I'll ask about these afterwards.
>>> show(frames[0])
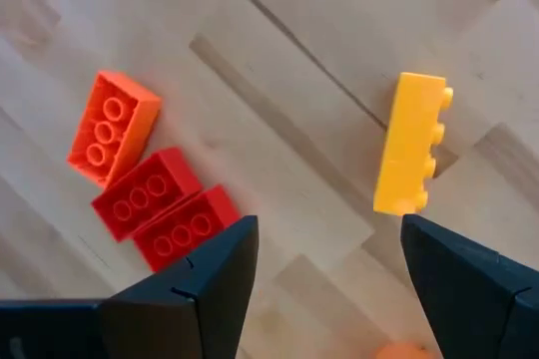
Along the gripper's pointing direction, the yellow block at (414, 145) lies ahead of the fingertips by 0.044 m.
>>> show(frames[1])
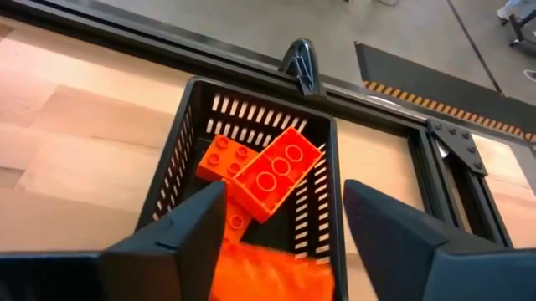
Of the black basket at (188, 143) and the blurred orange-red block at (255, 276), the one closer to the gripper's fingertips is the blurred orange-red block.
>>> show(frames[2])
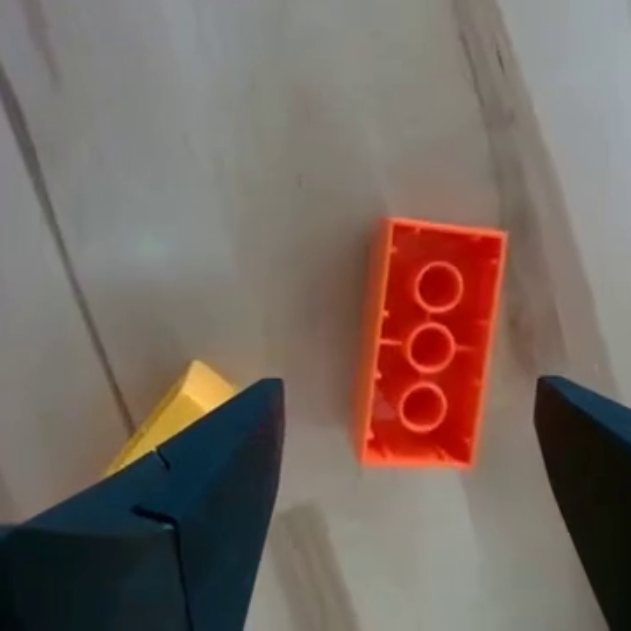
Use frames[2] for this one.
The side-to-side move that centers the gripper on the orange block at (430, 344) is 0.005 m right.
